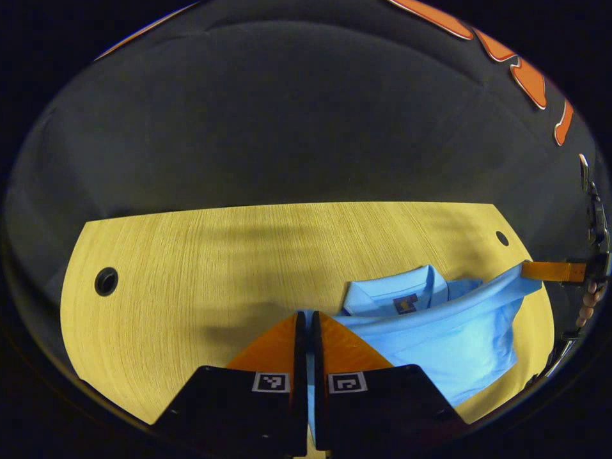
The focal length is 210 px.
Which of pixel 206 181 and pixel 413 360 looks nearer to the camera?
pixel 413 360

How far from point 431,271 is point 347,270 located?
0.14m

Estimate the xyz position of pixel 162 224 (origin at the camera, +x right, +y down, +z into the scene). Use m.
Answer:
(-0.249, -0.011, 0.293)

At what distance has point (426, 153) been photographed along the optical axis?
0.853 feet

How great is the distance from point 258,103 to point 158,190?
0.21 m

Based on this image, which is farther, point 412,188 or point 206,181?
point 412,188

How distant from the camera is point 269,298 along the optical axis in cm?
23.3

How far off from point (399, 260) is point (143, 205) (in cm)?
44.4

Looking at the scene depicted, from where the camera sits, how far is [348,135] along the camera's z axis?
22.9 cm

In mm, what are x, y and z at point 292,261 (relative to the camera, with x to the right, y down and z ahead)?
(-19, 49, 277)

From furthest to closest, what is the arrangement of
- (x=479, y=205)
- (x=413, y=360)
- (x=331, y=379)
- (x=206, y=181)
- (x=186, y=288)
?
(x=479, y=205), (x=206, y=181), (x=186, y=288), (x=413, y=360), (x=331, y=379)

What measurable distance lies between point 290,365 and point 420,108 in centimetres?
31.1

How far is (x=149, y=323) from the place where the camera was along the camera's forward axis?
0.17 meters

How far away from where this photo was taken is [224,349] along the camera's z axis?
17.7cm

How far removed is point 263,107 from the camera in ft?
0.59

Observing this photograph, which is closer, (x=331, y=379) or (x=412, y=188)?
(x=331, y=379)

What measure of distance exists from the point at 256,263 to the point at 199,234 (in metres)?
0.11

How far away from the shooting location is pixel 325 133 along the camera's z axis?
0.733 feet

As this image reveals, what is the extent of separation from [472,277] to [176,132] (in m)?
0.52

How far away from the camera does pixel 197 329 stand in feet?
0.62

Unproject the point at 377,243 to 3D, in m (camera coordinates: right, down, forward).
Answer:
(0.115, 0.026, 0.314)

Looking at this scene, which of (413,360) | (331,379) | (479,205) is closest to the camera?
(331,379)

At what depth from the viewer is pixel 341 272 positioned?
0.887 ft
